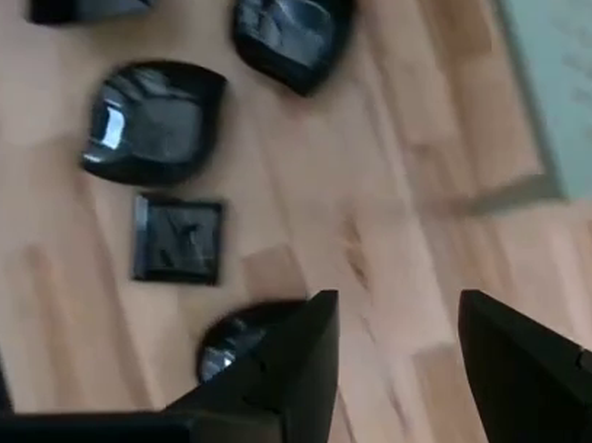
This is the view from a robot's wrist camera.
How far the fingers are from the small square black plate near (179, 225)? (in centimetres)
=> 25.9 cm
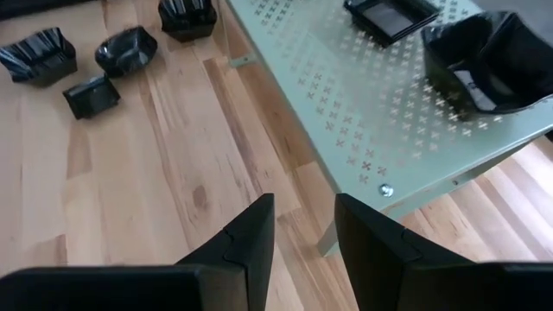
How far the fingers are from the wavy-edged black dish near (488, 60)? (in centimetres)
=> 23.2 cm
